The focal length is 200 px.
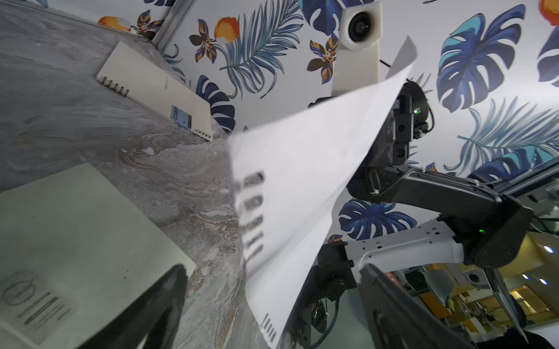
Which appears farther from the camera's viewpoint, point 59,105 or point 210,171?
point 210,171

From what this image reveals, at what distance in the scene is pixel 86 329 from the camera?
0.196 meters

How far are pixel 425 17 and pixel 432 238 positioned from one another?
506mm

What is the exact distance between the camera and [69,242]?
22.3 cm

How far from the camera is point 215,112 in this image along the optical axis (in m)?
0.716

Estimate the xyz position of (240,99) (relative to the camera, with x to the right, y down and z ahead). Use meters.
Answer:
(-0.123, -0.213, 0.681)

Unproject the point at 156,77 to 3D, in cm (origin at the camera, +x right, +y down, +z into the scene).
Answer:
(-31.9, -22.1, 52.4)

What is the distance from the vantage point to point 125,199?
0.966ft

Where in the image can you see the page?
(302,181)

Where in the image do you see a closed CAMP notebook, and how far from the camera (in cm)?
[157,90], 49.5 cm

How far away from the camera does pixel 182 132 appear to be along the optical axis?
0.482 meters

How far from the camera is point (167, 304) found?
79 millimetres

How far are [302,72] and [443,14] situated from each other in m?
0.364

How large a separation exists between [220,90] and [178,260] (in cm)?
54.5

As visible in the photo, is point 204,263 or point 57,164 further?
point 204,263

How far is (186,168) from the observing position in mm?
425

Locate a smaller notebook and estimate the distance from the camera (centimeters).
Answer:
(75, 241), 22.7 centimeters

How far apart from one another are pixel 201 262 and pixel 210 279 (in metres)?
0.031

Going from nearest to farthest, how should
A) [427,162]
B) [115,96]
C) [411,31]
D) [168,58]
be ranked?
[115,96]
[411,31]
[427,162]
[168,58]

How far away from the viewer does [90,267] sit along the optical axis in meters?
0.224
